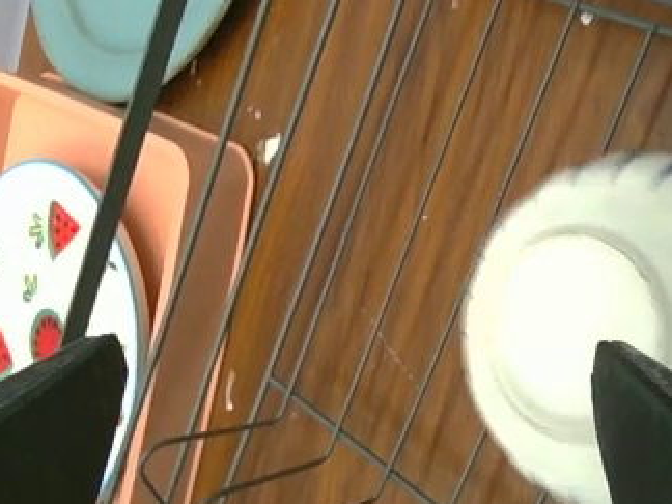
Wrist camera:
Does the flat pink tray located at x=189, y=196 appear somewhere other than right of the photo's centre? yes
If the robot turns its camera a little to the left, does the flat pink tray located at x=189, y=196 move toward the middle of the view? yes
